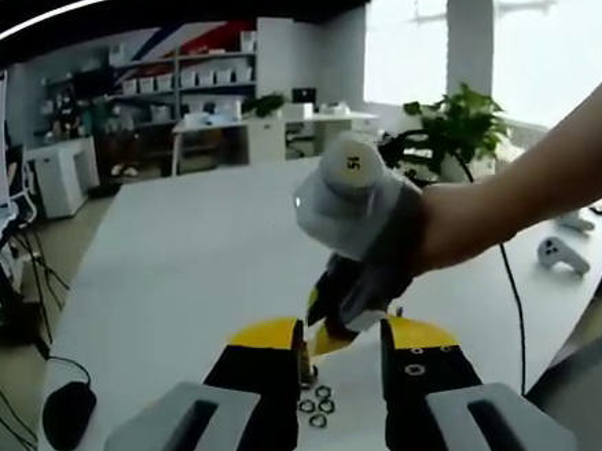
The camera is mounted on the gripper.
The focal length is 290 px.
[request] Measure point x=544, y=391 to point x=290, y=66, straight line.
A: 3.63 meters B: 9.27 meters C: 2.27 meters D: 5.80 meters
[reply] D
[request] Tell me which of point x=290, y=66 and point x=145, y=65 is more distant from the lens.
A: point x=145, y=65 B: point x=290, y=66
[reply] B
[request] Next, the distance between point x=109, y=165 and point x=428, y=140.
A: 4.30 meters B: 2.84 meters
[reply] A
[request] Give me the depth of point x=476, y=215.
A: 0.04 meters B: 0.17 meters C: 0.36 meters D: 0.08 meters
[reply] B
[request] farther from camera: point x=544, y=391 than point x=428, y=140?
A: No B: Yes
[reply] A
